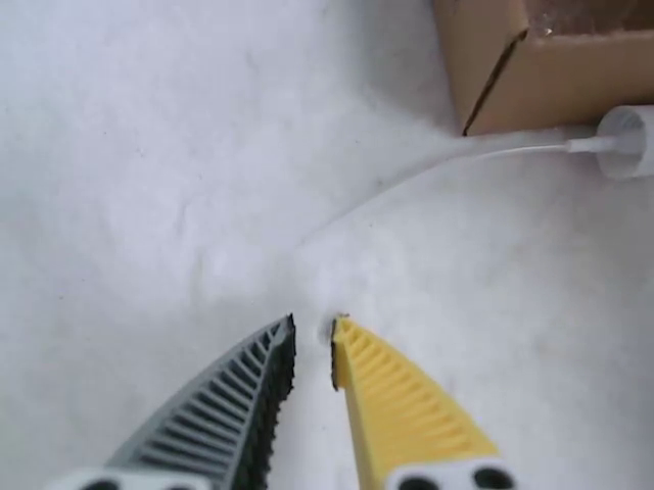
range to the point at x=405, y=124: 17.9 cm
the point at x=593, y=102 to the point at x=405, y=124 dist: 6.5 cm
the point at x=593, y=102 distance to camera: 16.1 cm
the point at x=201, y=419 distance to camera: 9.2 cm
